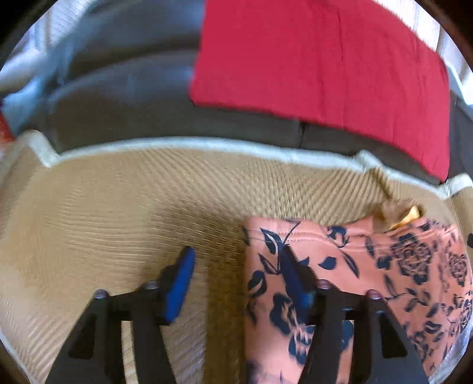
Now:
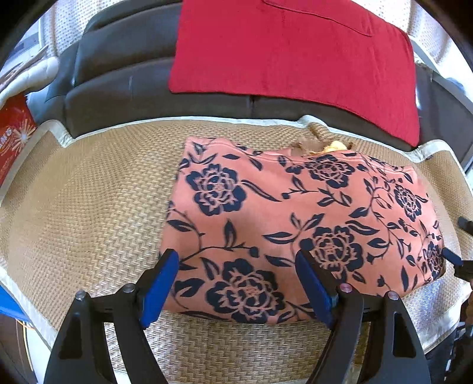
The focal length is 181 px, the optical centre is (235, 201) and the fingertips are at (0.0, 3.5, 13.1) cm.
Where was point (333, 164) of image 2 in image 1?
[415, 248]
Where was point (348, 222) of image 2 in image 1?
[424, 324]
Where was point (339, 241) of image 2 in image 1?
[415, 346]
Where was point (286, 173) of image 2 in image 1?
[377, 270]
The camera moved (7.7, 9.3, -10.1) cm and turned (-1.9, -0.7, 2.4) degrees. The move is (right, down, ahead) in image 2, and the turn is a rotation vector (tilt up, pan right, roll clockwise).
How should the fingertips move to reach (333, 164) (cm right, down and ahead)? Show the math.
In image 1: (415, 248)
Lens distortion: too large to triangulate
Depth by eye ≈ 22.5 cm
Right of the camera ≈ 13.8 cm
Down from the camera ≈ -5.2 cm
Offset = (right, down, depth) - fingertips = (13.8, -5.2, 22.5) - (0.0, 3.5, 13.1) = (13.8, -8.7, 9.4) cm
Would closing now pinch that exact spot? no
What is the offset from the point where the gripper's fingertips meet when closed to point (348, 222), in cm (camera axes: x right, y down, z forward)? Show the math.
In image 1: (424, 324)
Lens distortion: too large to triangulate
Depth by eye ≈ 16.7 cm
Right of the camera ≈ 12.3 cm
Down from the camera ≈ 2.4 cm
Offset = (right, down, depth) - fingertips = (12.3, 2.4, 16.7) - (0.0, 3.5, 13.1) = (12.3, -1.1, 3.6) cm
Would closing now pinch that exact spot? no
